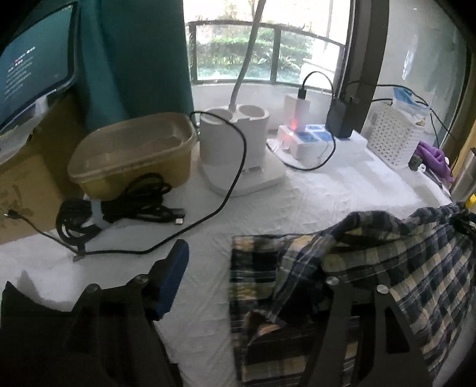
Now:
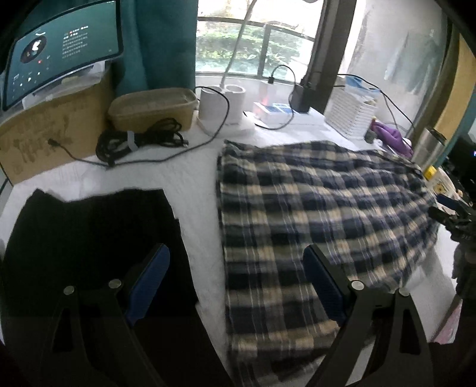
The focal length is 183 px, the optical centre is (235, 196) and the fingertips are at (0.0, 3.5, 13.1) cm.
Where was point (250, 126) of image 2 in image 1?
[278, 173]
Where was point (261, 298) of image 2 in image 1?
out of view
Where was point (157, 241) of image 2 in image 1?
out of view
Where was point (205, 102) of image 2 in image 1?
[208, 137]
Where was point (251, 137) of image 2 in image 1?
[282, 192]
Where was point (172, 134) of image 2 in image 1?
[159, 201]
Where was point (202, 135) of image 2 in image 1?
[207, 194]
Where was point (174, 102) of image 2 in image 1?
[161, 145]
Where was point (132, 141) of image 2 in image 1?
[101, 217]
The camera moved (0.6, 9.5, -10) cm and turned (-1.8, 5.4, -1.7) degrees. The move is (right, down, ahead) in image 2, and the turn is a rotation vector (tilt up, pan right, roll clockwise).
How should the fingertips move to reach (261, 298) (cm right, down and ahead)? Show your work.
Same point in image 1: out of view, so can't triangulate
Estimated depth ≈ 13.7 cm
Right of the camera ≈ 2.2 cm
Down from the camera ≈ 8.6 cm
From the fingertips = (right, down, depth) − fingertips = (2.2, 8.6, 13.7) − (0.0, 3.5, 13.1) = (2.2, 5.1, 0.6) cm
Is that point where the fingertips would close? no
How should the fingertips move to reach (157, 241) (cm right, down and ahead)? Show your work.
Same point in image 1: out of view, so can't triangulate
Estimated depth ≈ 15.5 cm
Right of the camera ≈ -7.2 cm
Down from the camera ≈ 4.2 cm
From the fingertips = (right, down, depth) − fingertips = (-7.2, 4.2, 15.5) − (0.0, 3.5, 13.1) = (-7.2, 0.7, 2.4) cm
Is that point where the fingertips would close? no
